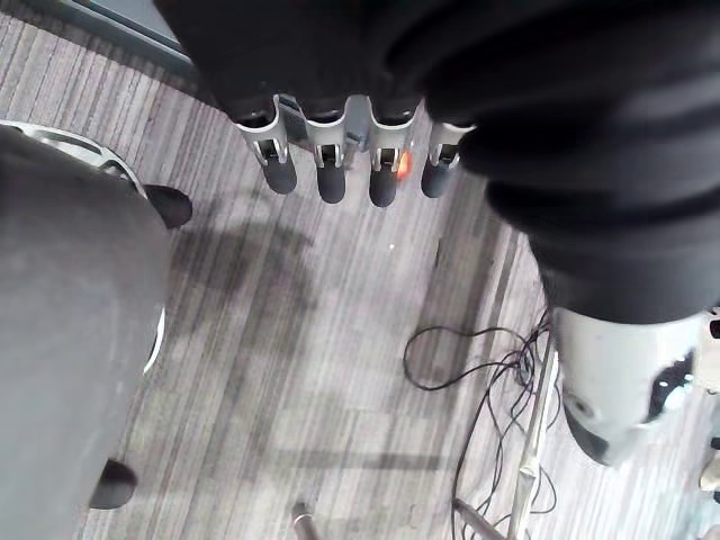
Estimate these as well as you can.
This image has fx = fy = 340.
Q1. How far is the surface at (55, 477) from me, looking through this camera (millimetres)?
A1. About 142 mm from the camera.

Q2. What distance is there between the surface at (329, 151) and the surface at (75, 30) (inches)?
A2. My estimate is 23.2 in.

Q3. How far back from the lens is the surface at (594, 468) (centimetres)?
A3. I'd estimate 100.2 cm.

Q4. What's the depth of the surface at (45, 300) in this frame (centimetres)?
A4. Roughly 11.6 cm from the viewpoint.

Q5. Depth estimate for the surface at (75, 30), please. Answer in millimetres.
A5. 471 mm.

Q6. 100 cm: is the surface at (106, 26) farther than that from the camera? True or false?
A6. false

